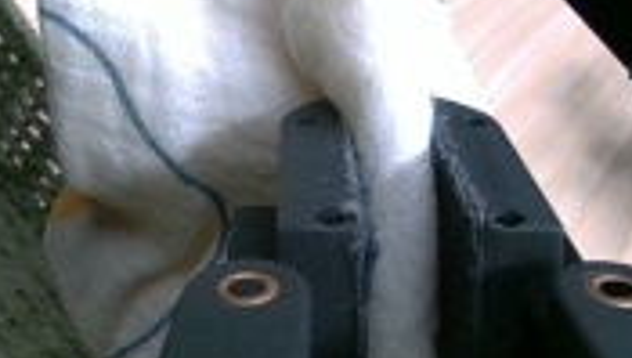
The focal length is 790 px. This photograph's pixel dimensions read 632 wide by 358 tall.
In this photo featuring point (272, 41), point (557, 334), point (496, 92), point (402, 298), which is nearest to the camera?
point (557, 334)

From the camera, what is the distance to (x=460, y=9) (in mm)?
550

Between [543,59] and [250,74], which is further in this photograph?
[543,59]

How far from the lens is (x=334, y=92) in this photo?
0.104 metres

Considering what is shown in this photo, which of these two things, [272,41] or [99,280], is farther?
[99,280]

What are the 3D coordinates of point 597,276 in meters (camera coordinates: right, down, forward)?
(0.027, 0.009, 0.076)

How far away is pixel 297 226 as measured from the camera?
81 mm

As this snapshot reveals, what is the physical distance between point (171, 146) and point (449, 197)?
0.158ft

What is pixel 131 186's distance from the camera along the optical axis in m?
0.124

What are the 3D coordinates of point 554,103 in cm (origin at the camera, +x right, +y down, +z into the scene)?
(16.9, -5.4, 55.4)

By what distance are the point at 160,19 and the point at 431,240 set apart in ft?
0.174

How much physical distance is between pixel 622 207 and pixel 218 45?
47.2 cm

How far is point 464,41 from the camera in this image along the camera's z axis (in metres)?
0.533

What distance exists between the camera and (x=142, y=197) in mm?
126

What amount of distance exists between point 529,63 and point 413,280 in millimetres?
500

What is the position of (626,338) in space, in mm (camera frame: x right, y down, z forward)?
(26, 13, 67)

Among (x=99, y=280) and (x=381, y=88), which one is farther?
(x=99, y=280)

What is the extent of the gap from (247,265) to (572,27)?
23.94 inches

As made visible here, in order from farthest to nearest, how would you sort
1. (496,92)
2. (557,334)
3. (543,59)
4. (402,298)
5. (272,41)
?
(543,59)
(496,92)
(272,41)
(402,298)
(557,334)

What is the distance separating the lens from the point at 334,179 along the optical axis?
0.089 metres

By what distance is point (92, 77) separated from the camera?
4.57 inches

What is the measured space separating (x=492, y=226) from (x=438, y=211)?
0.015 metres

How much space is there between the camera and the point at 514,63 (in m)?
0.553
